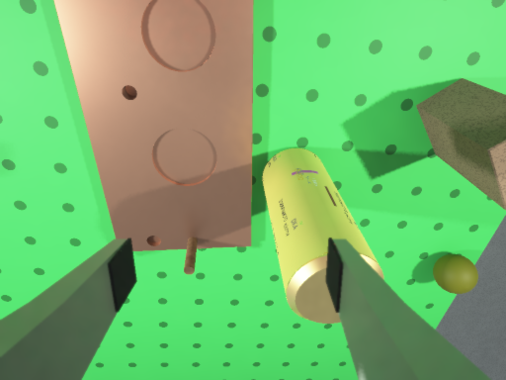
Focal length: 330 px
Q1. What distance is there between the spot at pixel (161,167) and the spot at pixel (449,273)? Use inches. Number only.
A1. 11.4

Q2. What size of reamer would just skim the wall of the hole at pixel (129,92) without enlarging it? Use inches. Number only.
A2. 0.4

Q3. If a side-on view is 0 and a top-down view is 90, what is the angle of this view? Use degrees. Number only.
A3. 58

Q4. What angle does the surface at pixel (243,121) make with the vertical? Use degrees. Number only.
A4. 90

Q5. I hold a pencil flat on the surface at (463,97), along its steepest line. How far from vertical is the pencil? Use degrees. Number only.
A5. 0

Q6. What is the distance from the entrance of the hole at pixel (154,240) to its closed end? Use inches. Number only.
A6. 0.2

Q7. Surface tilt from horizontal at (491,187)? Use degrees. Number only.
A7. 90

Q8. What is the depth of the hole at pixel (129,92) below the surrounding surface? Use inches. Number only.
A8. 0.4

